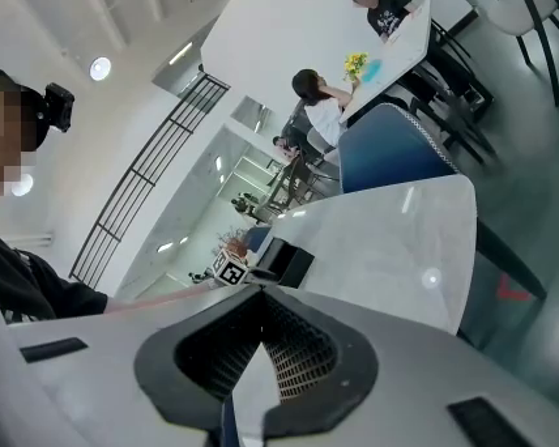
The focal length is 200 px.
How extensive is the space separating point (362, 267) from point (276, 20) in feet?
10.523

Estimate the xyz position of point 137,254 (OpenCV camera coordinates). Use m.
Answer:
(-2.900, 0.729, 3.548)

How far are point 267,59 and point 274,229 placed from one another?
3.123m

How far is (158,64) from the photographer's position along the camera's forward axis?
10.682 feet

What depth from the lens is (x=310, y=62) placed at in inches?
91.88

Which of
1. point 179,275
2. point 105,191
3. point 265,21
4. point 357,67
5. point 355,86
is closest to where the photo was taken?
point 357,67

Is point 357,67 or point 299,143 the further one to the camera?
point 299,143

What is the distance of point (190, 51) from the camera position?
3.766m

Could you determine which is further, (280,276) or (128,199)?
(128,199)

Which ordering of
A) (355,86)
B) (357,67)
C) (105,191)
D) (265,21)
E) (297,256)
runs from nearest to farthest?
(297,256), (357,67), (355,86), (265,21), (105,191)

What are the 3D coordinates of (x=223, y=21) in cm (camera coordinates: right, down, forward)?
(-85.2, -324.4, 212.5)

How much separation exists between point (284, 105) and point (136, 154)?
332.9cm

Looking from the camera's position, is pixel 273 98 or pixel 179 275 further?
pixel 179 275

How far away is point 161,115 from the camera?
11.549 ft

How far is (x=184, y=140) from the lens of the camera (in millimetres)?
3760

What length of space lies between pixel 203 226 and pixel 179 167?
170.1 centimetres

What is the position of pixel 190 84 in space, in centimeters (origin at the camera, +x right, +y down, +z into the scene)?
(-224.5, -347.1, 391.1)

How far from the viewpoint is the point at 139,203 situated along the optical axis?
3.560 m

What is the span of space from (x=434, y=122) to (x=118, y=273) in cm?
510.0

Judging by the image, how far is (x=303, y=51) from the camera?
2207 millimetres

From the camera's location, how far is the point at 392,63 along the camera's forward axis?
0.737 meters

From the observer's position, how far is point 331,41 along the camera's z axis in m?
1.882

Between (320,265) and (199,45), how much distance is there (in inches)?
250.99
